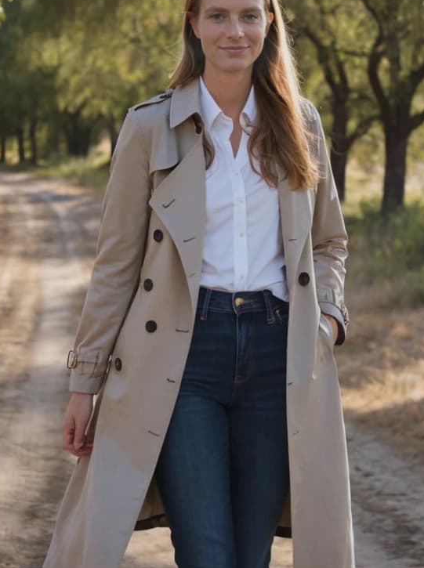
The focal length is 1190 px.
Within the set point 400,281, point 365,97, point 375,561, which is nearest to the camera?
point 375,561

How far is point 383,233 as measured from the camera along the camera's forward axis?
62.7 feet

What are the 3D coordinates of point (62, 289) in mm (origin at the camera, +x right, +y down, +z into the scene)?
(-1948, 73, 15577)

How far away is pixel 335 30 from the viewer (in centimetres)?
2132

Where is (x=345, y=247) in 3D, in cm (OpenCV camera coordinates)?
(36, -10, 322)

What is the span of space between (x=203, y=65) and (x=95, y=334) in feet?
2.43

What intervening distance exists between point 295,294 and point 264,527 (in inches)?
22.7

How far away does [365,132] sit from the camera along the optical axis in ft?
84.2

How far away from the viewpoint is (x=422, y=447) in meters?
7.49

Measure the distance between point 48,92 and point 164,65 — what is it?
28.0 meters

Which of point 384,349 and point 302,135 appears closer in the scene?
point 302,135

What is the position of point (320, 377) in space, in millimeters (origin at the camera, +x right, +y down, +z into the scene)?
(268, 231, 2947)

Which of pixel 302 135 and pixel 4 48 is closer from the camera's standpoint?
pixel 302 135

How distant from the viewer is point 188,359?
2.85m

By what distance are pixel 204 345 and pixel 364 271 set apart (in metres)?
12.9

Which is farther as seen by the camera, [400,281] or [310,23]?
[310,23]

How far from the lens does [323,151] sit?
123 inches

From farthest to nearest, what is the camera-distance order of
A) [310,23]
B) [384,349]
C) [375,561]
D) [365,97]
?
[365,97], [310,23], [384,349], [375,561]

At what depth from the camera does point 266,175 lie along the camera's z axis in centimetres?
293

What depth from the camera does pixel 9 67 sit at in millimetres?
47637

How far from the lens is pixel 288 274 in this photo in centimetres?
289

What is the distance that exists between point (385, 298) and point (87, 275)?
224 inches

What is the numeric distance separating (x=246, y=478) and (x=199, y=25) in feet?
3.67
